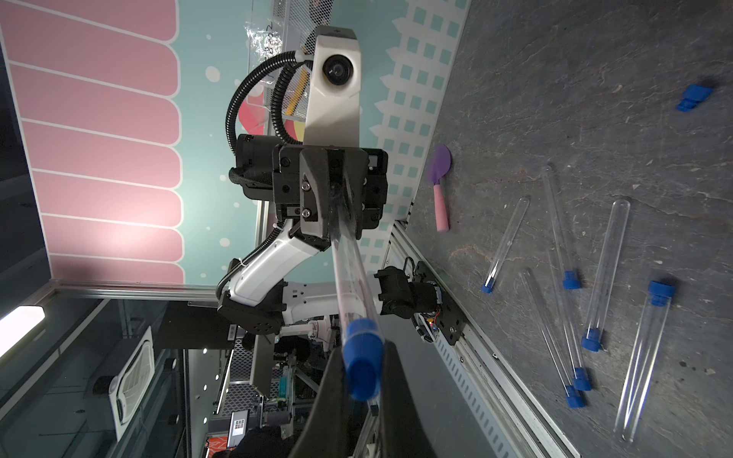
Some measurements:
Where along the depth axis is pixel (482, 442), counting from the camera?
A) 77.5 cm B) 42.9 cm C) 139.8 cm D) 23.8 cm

B)

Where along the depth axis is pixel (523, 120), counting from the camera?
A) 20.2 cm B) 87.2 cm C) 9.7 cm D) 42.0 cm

D)

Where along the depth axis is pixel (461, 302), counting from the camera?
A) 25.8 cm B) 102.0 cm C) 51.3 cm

C)

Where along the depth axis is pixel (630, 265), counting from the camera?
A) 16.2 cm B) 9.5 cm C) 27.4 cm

C)

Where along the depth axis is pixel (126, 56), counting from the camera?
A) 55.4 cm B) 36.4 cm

A)

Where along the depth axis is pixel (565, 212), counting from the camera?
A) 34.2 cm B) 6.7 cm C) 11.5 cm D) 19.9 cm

A)

